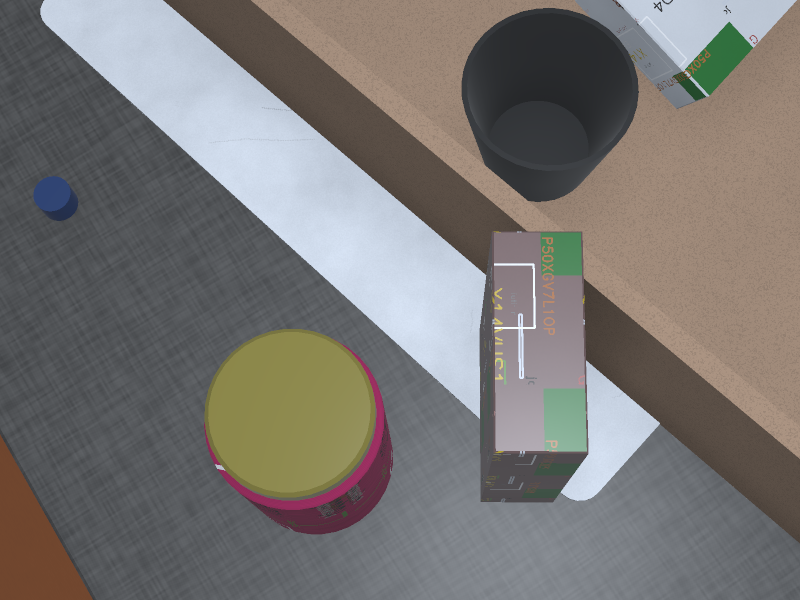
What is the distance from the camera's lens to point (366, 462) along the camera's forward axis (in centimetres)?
57.8

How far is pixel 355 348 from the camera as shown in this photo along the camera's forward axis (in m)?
0.721

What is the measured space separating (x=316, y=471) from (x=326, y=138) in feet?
0.832

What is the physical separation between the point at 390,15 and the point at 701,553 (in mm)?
353

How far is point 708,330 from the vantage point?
0.715 m

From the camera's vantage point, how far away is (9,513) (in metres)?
1.636

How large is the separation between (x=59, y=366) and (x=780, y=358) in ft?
1.299

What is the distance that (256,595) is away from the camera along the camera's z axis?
687 mm

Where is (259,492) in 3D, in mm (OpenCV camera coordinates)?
(-60, 83, 560)

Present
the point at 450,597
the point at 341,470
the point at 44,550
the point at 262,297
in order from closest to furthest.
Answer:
the point at 341,470, the point at 450,597, the point at 262,297, the point at 44,550

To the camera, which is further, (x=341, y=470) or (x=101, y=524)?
(x=101, y=524)

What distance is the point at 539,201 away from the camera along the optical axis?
73.7 centimetres

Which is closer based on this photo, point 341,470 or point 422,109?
point 341,470

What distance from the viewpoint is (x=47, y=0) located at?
781 millimetres

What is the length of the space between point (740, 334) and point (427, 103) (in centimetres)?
22.0

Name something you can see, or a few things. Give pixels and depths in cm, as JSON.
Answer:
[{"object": "box", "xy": [532, 366], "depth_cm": 53.7}, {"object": "cap", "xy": [55, 198], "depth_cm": 73.2}]

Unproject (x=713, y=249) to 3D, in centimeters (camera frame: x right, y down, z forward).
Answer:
(17.5, -2.8, 72.7)

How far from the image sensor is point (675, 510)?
27.28 inches
